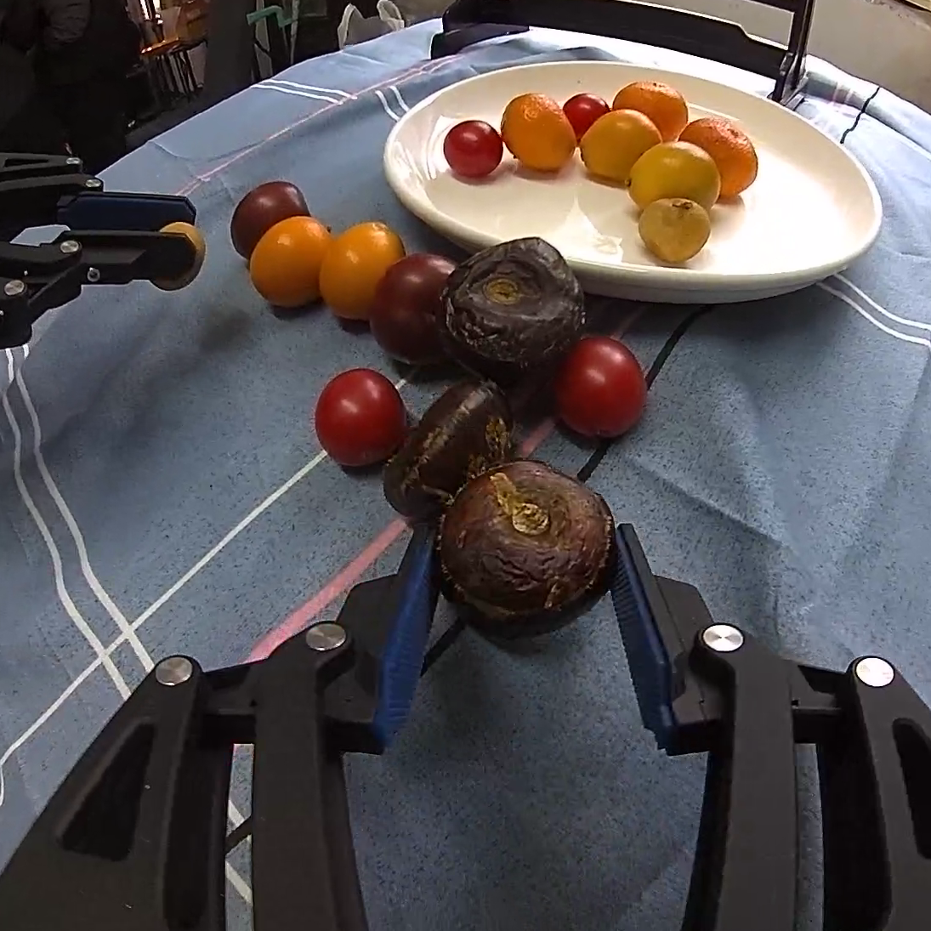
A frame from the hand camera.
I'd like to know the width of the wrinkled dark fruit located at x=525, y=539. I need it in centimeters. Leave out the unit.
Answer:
3.7
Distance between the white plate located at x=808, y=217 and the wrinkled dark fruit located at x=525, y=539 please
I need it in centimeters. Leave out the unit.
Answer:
22.8
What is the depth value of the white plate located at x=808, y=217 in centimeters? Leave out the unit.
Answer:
22.9
